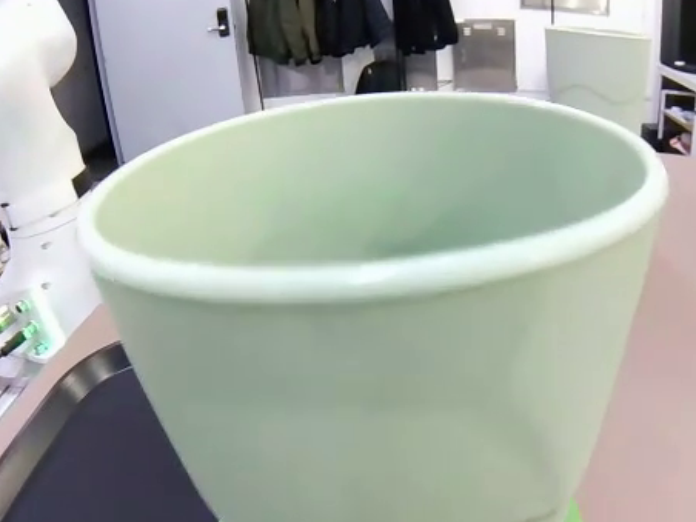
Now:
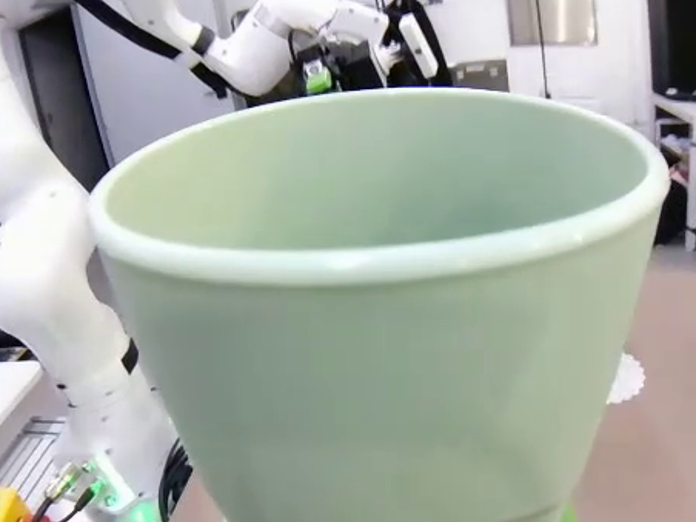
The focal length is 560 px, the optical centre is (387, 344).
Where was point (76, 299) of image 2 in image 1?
[34, 100]
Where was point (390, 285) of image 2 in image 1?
moved
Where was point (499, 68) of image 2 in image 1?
[507, 28]
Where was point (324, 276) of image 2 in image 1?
moved
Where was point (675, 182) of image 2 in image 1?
[676, 150]
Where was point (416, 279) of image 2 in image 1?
moved
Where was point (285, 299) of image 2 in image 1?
moved
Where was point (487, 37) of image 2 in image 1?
out of view
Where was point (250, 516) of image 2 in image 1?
on the gripper
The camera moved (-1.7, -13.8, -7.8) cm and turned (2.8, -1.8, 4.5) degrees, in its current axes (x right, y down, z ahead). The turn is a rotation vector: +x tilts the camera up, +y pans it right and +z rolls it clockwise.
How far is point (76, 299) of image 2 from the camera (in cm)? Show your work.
In image 1: (34, 100)
Lens distortion: too large to triangulate
Depth by eye ≈ 52.2 cm
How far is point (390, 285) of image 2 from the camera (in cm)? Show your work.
In image 1: it moved, so can't triangulate
Depth by eye ≈ 5.1 cm
